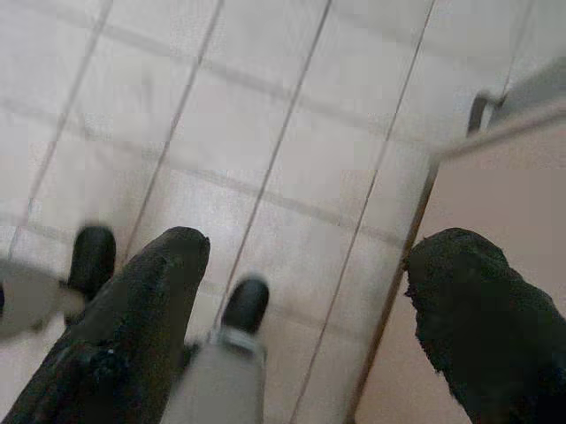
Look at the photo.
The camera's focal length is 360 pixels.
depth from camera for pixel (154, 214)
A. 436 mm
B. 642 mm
B
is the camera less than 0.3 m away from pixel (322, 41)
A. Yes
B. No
B
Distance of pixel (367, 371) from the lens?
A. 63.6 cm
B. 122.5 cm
A
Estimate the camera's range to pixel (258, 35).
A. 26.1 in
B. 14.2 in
A
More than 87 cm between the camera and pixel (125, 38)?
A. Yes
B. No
B
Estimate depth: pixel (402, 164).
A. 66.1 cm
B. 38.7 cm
A
